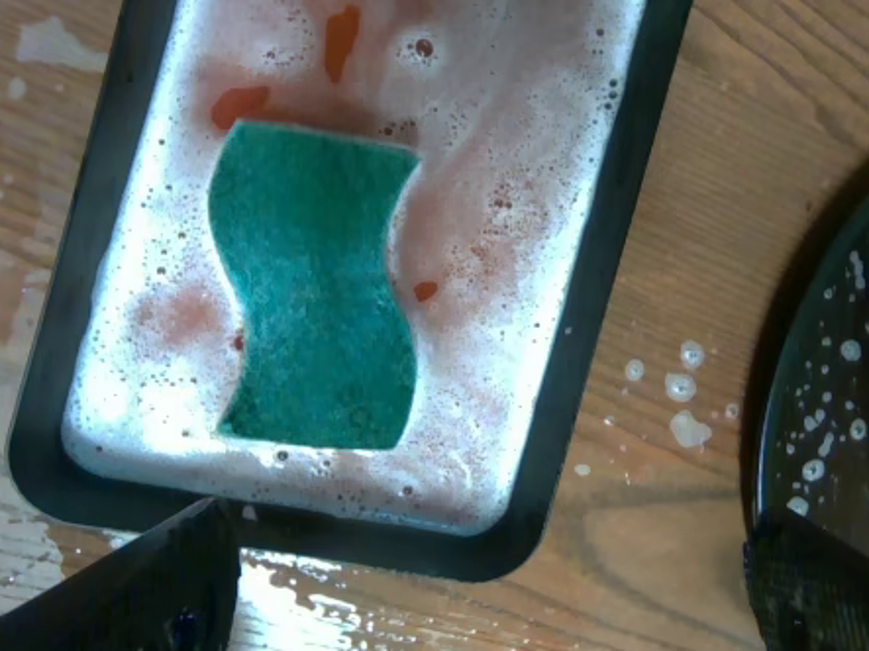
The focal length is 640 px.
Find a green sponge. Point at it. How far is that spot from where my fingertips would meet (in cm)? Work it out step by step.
Where the fingertips would meet: pixel (485, 536), depth ≈ 9.5 cm
Green sponge: pixel (316, 291), depth ≈ 22.4 cm
Forward = object depth − fingertip depth = 22.4 − 9.5 = 12.9 cm
Right of the fingertips ≈ -6.1 cm
Down from the fingertips ≈ -4.1 cm
Total distance = √(forward² + right² + down²) = √(12.9² + (-6.1)² + (-4.1)²) = 14.8 cm
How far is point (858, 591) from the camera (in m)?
0.069
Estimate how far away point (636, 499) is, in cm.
30.4
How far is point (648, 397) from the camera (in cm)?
30.0
